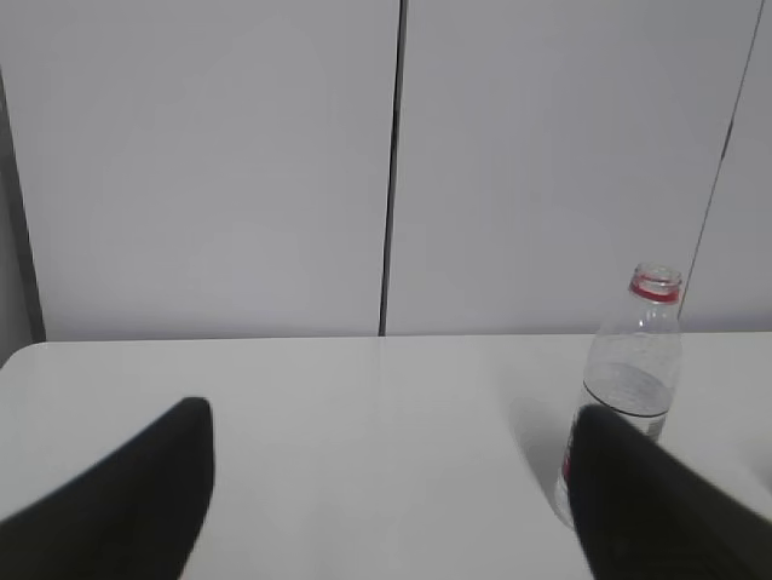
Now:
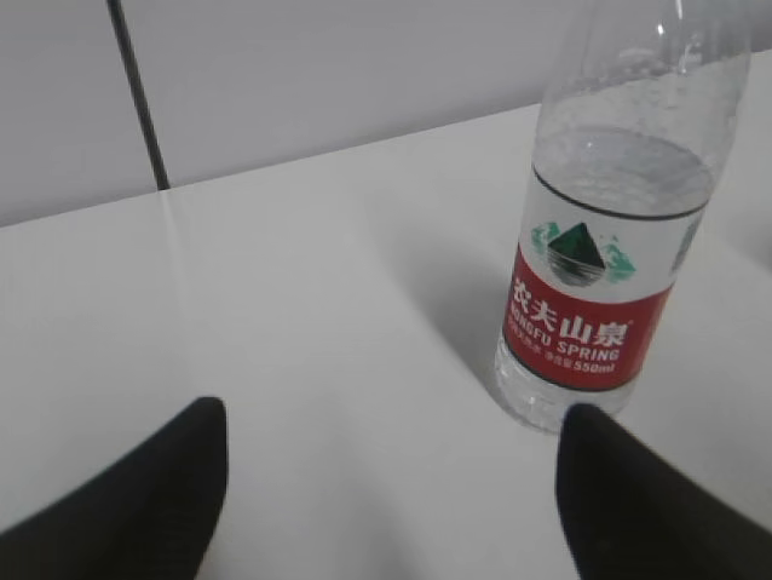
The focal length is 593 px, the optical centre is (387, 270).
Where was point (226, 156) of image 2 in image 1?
[421, 324]
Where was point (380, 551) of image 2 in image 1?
[472, 554]
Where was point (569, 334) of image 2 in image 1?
hidden
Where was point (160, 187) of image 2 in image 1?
[379, 334]
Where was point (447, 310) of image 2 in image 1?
[538, 449]
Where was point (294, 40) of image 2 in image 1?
[479, 266]
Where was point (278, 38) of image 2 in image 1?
[470, 263]
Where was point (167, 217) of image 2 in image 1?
[381, 353]
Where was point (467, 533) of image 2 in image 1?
[519, 561]
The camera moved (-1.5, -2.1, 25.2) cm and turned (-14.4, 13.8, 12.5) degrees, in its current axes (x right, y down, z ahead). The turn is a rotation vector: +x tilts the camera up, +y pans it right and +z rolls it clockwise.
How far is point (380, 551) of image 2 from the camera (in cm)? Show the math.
Same point in image 1: (472, 554)
Lens distortion: small
With the camera's turn undone = (472, 554) rotated by (14.4, -13.8, -12.5) degrees = (366, 378)
Disparity in y = 378 - 551 = -173 px
Pixels from centre = 378 - 270 = 108 px
Depth = (focal length * move down - pixels from centre * move ahead) / disparity = (593 * (-2.1) - 108 * 25.2) / (-173) = (-1245.3 - 2721.6) / (-173) = -3966.9 / (-173) = 22.9 cm
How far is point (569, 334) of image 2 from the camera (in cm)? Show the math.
Same point in image 1: hidden, so can't triangulate
Estimated depth ~ 23.0 cm
